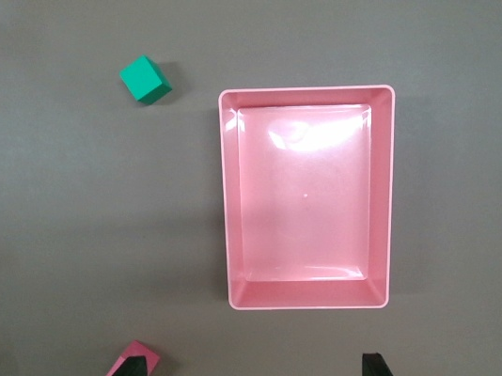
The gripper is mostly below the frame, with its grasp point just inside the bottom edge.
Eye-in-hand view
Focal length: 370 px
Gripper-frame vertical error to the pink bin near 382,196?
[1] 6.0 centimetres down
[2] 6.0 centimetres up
[2]
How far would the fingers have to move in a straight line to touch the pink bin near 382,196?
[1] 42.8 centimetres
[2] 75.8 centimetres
[1]
